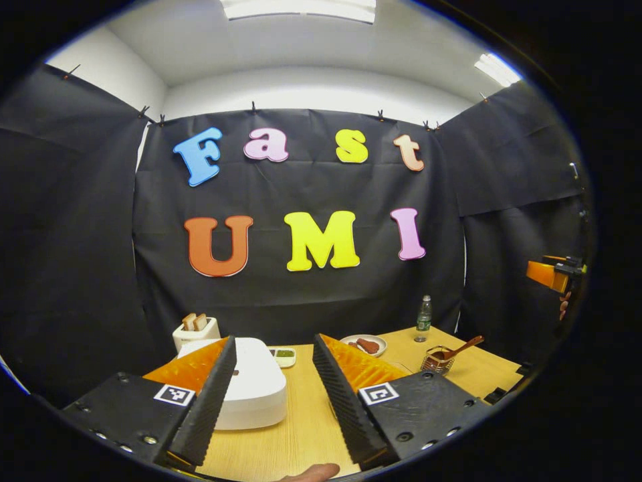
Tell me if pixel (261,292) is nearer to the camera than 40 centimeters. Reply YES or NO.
NO
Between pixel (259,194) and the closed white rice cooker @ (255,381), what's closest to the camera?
The closed white rice cooker @ (255,381)
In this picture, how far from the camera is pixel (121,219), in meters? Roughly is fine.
0.59 meters
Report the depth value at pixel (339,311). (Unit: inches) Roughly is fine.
36 inches
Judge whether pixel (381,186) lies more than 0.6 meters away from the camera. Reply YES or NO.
YES
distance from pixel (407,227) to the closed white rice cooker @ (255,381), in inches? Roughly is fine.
37 inches
